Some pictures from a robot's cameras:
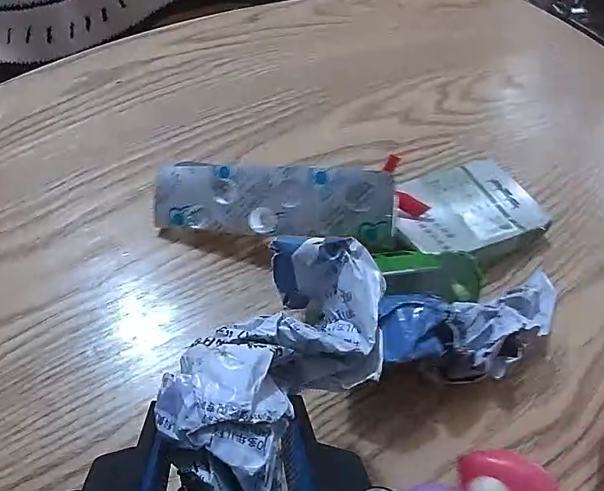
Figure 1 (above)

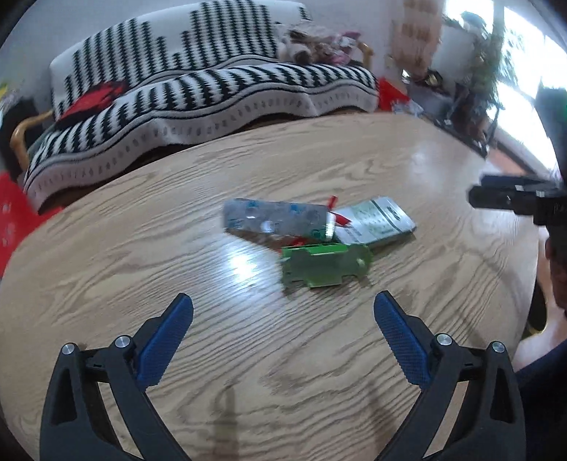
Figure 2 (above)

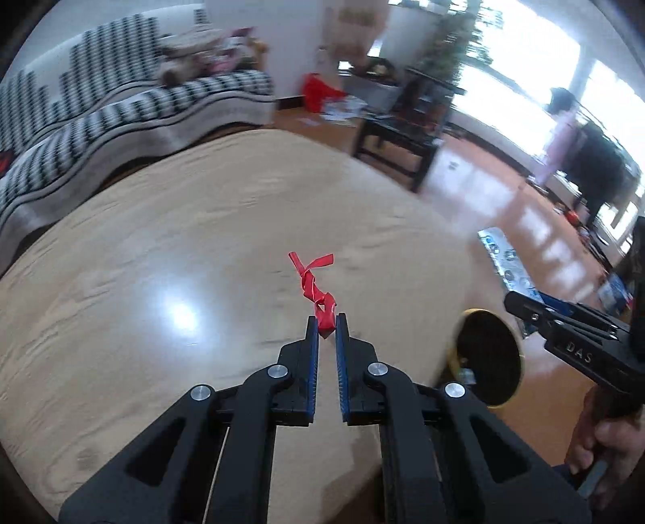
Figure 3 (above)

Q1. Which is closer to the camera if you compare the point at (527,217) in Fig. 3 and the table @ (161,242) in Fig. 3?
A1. the table @ (161,242) in Fig. 3

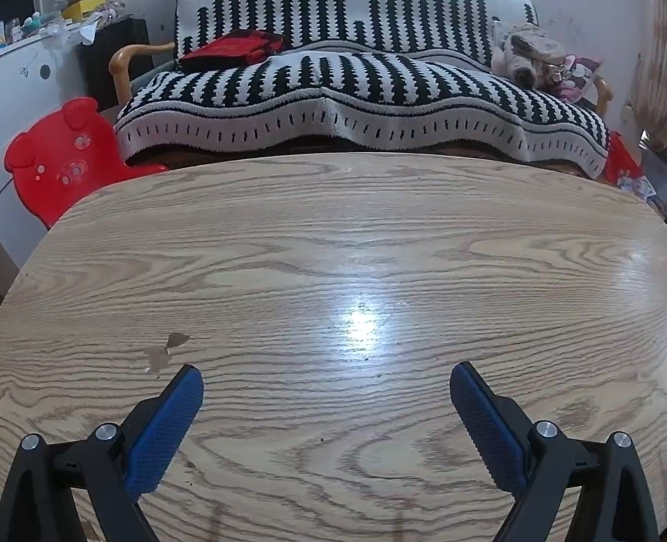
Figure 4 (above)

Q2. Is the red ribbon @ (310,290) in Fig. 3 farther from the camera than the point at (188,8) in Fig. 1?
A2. no

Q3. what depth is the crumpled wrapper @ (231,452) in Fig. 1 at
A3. 9.1 centimetres

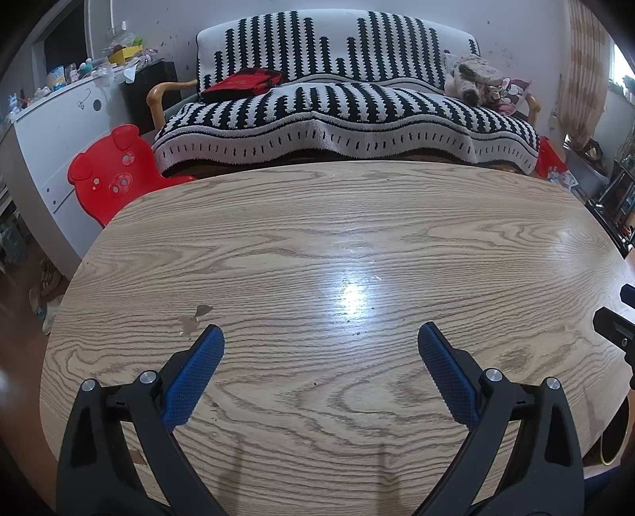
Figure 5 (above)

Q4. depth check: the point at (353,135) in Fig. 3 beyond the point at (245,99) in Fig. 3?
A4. yes

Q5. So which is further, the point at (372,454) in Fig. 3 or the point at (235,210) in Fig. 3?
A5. the point at (235,210) in Fig. 3

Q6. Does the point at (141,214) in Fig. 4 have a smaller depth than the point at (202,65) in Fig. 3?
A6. yes

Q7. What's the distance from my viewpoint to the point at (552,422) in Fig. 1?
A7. 18.5 centimetres

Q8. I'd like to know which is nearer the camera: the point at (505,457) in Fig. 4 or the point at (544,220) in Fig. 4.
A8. the point at (505,457) in Fig. 4

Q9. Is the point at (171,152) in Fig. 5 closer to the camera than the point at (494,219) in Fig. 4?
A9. no

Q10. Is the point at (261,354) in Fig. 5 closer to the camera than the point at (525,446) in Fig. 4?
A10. no

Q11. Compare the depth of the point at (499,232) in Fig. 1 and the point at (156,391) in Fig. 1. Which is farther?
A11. the point at (499,232) in Fig. 1

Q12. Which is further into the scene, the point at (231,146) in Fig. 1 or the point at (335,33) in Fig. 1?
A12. the point at (335,33) in Fig. 1

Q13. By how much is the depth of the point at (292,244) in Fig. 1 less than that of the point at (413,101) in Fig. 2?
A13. 180.1 centimetres

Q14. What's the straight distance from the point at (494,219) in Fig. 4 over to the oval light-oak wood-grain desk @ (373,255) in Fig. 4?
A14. 16.2 centimetres

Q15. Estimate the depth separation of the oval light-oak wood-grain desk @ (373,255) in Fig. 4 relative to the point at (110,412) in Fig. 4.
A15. 10.8 centimetres

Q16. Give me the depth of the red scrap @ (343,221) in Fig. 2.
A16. 21.8 centimetres

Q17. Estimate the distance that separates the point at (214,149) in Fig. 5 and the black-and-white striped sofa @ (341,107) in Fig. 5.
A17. 44.5 centimetres

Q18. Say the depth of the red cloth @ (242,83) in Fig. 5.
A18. 77.1 centimetres

